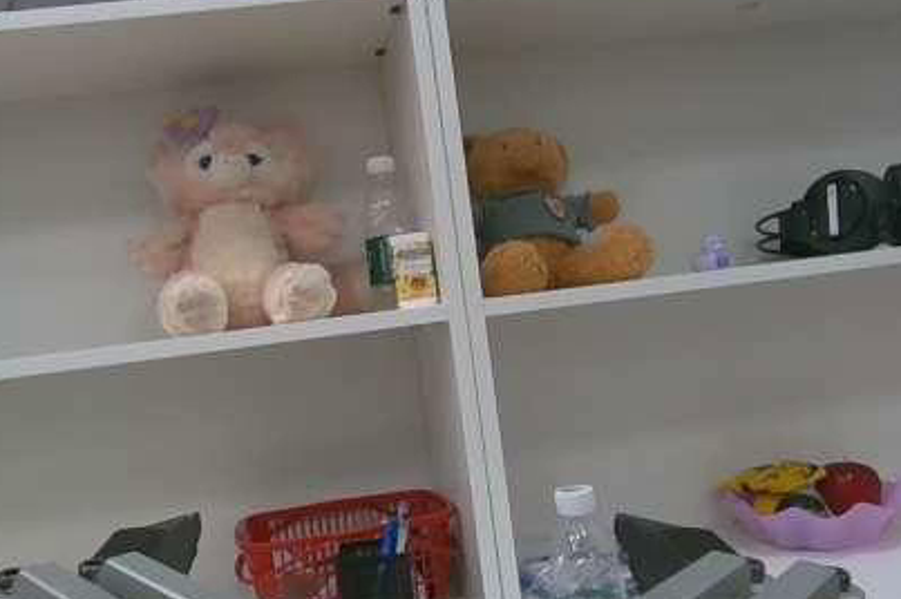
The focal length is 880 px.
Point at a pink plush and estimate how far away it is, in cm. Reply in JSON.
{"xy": [247, 240], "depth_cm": 98.7}
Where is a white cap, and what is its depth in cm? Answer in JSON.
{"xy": [573, 501], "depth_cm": 71.6}
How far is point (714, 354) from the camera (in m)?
1.188
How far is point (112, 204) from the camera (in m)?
1.106
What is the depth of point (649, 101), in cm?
118.3
